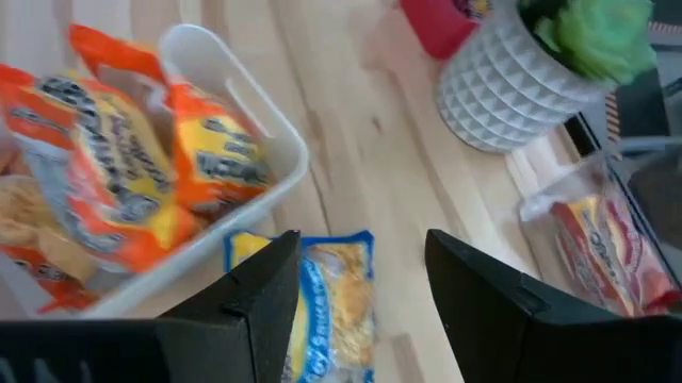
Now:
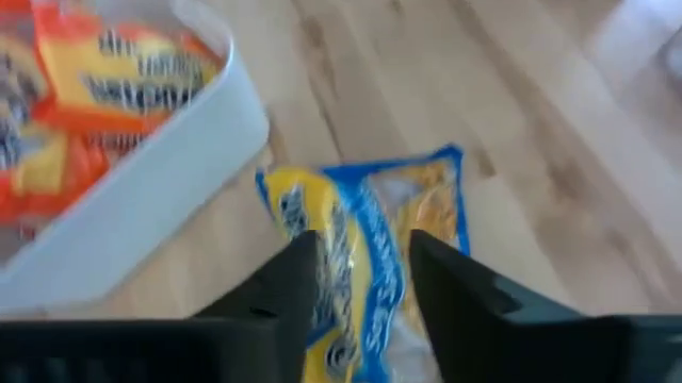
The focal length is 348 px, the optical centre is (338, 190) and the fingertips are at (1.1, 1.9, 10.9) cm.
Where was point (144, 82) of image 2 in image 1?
[225, 159]
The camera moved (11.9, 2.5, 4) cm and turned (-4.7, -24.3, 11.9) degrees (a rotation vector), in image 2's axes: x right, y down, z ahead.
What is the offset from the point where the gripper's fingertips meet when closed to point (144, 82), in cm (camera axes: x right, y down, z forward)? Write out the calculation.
Same point in image 1: (225, 159)
Lens distortion: small
With the camera's turn undone = (225, 159) rotated by (4.7, 24.3, -11.9) degrees = (368, 140)
Disparity in x = 368 - 144 = 224 px
Pixels from centre = 368 - 338 = 30 px
Depth = (focal length * move right - pixels from centre * move ahead) / disparity = (348 * 11.9 - 30 * 4) / 224 = (4141.2 - 120) / 224 = 4021.2 / 224 = 18.0 cm
Right of the camera = (x - centre x) * depth / focal length = (144 - 338) * 18.0 / 348 = -10.0 cm
Down from the camera = (y - centre y) * depth / focal length = (82 - 190) * 18.0 / 348 = -5.6 cm
Offset = (right, down, depth) - fingertips = (-10.0, -5.6, 18.0) - (1.1, 1.9, 10.9) = (-11.1, -7.5, 7.1) cm
Is that point where the fingertips would close? no
